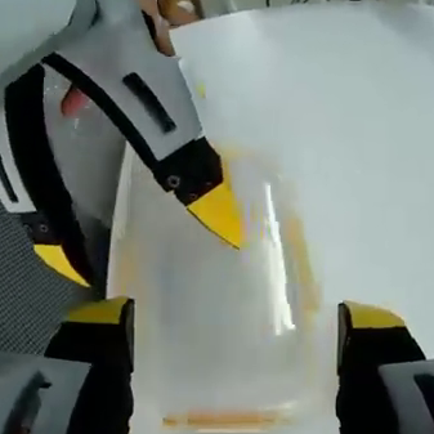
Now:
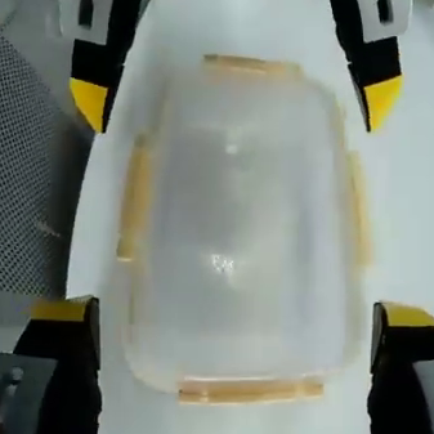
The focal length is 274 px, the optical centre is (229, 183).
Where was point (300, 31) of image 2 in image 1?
[268, 92]
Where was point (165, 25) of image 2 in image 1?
hidden
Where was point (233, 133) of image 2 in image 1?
hidden
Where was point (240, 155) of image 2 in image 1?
hidden
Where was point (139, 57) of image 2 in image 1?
[135, 161]
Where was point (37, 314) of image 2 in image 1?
on the gripper
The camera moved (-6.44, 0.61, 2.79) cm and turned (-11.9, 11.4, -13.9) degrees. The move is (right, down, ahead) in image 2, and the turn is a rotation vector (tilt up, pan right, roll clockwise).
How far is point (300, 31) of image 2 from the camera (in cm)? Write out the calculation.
Same point in image 1: (268, 92)
Lens distortion: too large to triangulate
Depth ~ 28.5 cm
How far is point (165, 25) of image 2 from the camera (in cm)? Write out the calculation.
Same point in image 1: hidden, so can't triangulate
Depth ~ 26.8 cm
